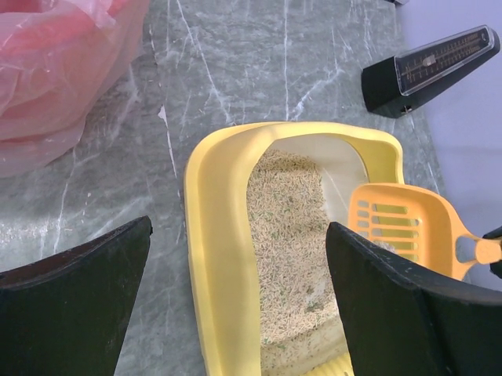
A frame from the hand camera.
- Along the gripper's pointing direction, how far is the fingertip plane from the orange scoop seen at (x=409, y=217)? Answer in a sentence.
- The gripper's remaining advance to be level with the orange scoop seen at (x=409, y=217) is 7.6 cm.
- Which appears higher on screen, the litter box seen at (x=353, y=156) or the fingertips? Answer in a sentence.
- In the picture, the litter box seen at (x=353, y=156) appears higher than the fingertips.
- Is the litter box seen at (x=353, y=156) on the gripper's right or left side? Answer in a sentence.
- The litter box seen at (x=353, y=156) is positioned to the gripper's right.
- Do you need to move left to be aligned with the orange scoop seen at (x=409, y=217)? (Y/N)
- N
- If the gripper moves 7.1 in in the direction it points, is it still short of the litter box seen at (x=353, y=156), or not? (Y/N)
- Y
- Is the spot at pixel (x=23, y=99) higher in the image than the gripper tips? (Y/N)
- Y.
